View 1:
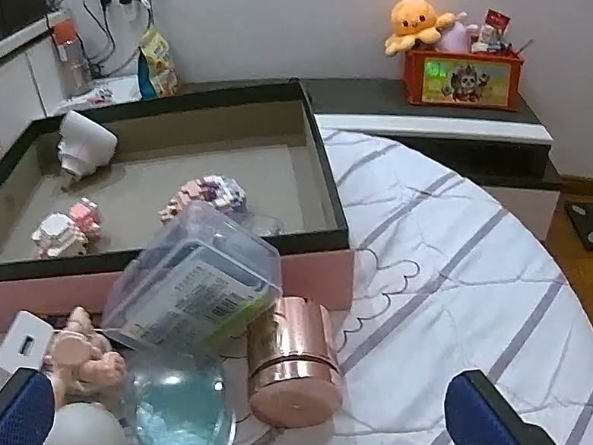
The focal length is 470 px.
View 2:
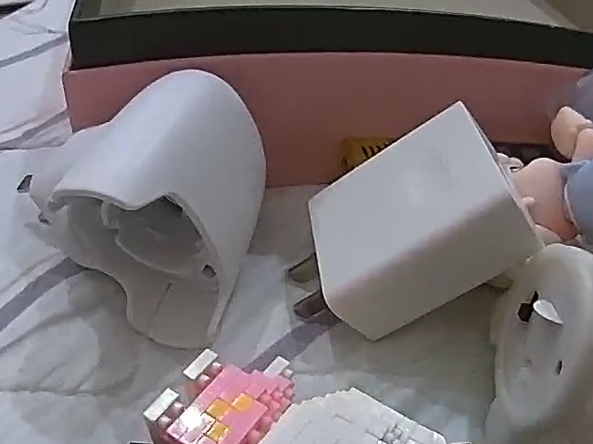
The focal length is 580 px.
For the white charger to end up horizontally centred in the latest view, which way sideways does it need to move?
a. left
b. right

a

